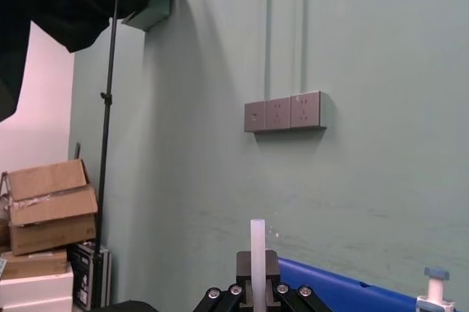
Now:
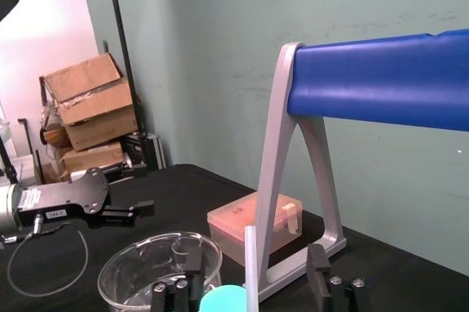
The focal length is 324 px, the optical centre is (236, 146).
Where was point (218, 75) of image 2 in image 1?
[186, 207]
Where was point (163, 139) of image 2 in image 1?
[114, 254]
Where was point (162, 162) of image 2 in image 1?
[107, 280]
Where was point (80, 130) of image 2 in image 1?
[27, 232]
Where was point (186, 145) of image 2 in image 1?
[137, 267]
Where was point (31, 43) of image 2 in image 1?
[3, 133]
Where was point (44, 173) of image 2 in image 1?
out of view
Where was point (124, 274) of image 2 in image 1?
out of view
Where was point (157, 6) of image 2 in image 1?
[140, 131]
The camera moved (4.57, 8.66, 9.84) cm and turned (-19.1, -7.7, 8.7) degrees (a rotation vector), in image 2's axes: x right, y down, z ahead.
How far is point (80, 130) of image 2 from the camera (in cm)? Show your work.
Match in image 1: (27, 232)
Lens distortion: small
Corrected for the turn = (27, 232) rotated by (19.1, 7.7, -8.7) degrees = (97, 144)
Shift in x = 97 − 80 = 17 px
Pixels from centre = 97 − 236 = -139 px
Depth = (focal length × move right − pixels from centre × move ahead) / shift = (324 × 4.57 − (-139) × 9.84) / 17 = (1480.68 − (-1367.76)) / 17 = 2848.44 / 17 = 167.6 cm
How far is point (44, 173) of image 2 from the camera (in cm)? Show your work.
Match in image 1: out of view, so can't triangulate
Estimated depth ≈ 226.8 cm
